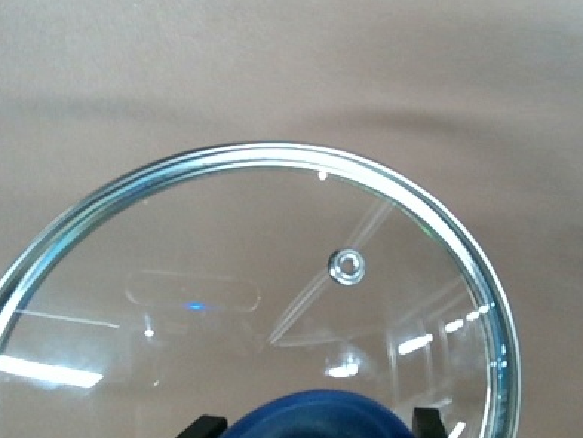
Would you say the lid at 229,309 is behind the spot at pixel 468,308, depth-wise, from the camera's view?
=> Yes.
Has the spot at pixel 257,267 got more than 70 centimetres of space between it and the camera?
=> No.
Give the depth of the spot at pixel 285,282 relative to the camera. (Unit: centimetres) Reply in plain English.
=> From where the picture was taken, the spot at pixel 285,282 is about 34.2 centimetres away.
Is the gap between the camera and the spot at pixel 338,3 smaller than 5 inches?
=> No.
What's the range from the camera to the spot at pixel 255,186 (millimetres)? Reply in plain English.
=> The camera sees the spot at pixel 255,186 at a depth of 325 millimetres.
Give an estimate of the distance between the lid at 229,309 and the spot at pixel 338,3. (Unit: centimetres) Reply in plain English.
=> The 3D distance between the lid at 229,309 and the spot at pixel 338,3 comes to 18.1 centimetres.
